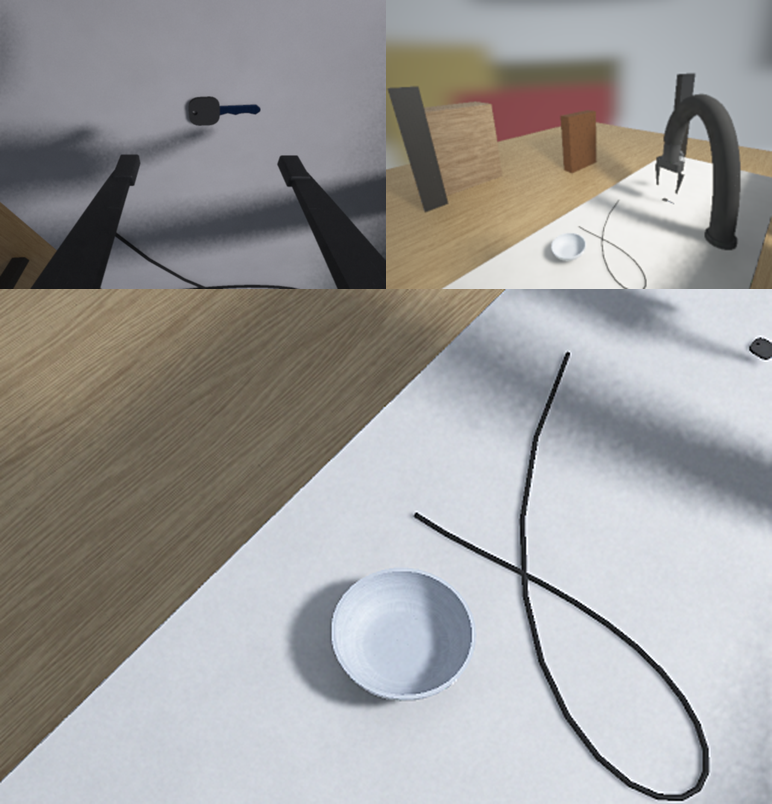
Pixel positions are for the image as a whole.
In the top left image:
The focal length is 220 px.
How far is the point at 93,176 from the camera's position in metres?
0.218

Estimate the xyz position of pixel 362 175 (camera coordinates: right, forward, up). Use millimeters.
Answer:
(160, 208, -29)

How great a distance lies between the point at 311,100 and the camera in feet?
0.526

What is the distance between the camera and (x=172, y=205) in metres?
0.246

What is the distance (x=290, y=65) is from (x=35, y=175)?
24.6 cm

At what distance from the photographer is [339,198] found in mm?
232

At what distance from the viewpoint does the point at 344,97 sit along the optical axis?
15.9 centimetres

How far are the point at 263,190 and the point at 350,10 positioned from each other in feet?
0.522

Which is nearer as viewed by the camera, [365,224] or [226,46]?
[226,46]

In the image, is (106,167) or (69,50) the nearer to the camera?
(69,50)

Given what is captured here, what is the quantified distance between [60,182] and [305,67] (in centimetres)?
24.1

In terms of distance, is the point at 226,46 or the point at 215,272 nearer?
the point at 226,46

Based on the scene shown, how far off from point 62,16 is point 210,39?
8.8cm

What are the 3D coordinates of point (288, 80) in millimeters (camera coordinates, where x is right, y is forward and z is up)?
(66, 151, 44)

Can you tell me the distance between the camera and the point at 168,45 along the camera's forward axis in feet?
0.455

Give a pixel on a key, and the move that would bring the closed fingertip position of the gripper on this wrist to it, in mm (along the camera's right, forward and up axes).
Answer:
(213, 110), offset (6, 37, 34)

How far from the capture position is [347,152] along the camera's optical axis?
0.629 ft

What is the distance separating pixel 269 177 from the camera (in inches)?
8.38
